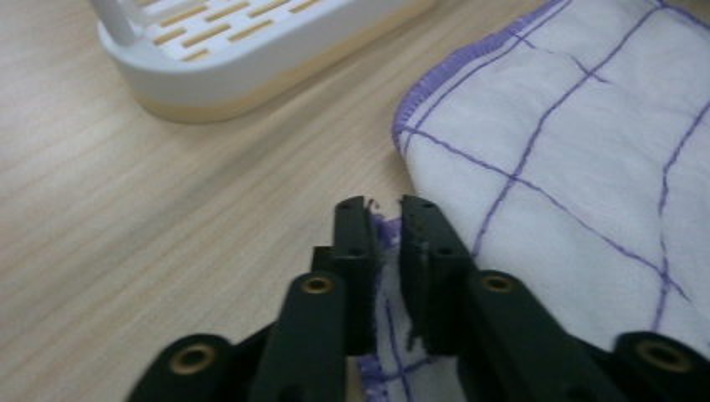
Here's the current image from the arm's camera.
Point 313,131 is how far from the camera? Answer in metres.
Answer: 0.140m
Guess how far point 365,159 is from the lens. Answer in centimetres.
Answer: 13.4cm
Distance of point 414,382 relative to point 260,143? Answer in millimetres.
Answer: 97mm
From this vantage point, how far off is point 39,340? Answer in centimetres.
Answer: 9.8cm
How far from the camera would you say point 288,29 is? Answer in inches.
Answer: 5.2in
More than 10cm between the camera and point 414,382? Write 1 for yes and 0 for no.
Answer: 0
